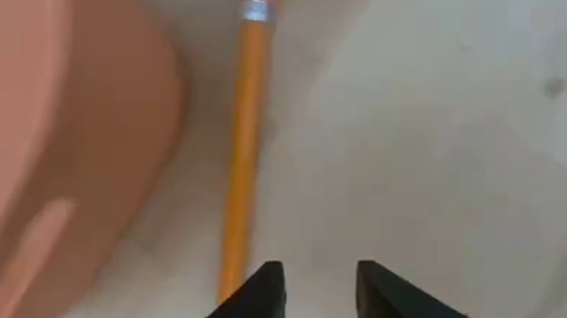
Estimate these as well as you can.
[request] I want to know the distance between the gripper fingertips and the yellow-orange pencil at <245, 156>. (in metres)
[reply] 0.047 metres
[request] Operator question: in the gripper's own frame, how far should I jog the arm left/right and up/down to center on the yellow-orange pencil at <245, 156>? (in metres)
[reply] left 0.020 metres / up 0.022 metres
